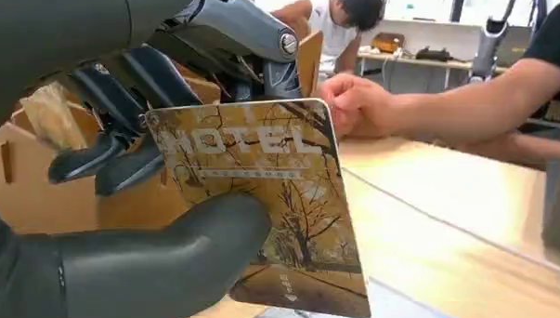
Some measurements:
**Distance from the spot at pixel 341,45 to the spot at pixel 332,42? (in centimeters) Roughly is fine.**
The distance is about 4 centimeters.

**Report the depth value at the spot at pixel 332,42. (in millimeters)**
I'd say 1942 millimeters.

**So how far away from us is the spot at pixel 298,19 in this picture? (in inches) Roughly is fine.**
The depth is 69 inches.

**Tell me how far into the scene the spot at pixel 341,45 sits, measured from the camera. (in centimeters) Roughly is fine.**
About 195 centimeters from the camera.

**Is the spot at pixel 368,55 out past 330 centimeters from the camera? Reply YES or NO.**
NO

